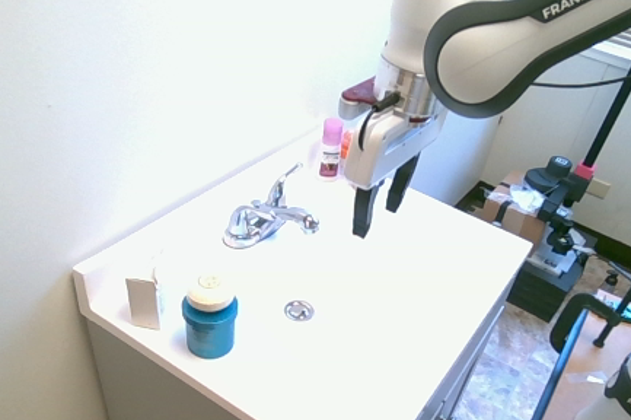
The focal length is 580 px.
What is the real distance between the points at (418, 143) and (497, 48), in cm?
24.7
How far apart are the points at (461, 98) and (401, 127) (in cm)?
14.0
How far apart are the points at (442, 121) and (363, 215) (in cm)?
16.8
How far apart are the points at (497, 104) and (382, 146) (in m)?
0.15
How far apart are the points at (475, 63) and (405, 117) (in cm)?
16.2
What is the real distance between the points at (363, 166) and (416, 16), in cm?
16.0
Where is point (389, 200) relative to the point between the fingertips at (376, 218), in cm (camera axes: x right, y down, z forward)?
2.0, -2.8, 2.2
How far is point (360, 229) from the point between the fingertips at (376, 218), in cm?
4.9
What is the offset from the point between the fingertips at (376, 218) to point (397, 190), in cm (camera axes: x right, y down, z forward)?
2.9, -4.0, 0.7
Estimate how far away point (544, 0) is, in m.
0.47
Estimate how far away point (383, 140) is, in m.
0.64
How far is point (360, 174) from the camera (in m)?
0.66
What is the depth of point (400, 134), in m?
0.68
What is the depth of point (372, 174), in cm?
65.8
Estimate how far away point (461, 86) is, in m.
0.52
